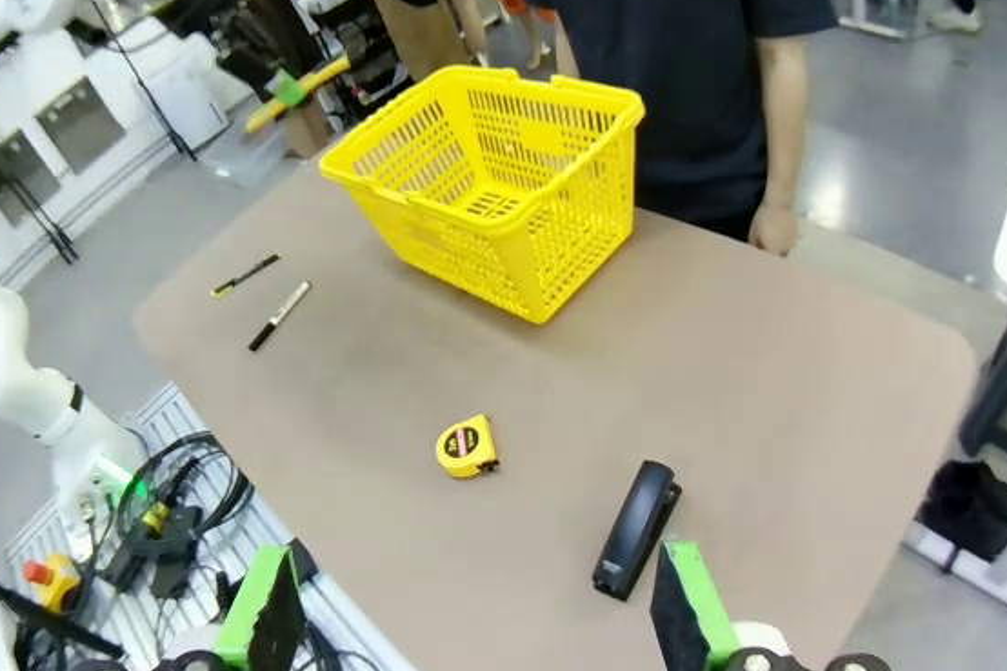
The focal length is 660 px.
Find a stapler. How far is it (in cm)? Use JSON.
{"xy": [633, 530], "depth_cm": 52.1}
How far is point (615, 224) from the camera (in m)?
0.754
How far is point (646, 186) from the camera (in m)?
1.005
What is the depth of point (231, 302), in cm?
102.6
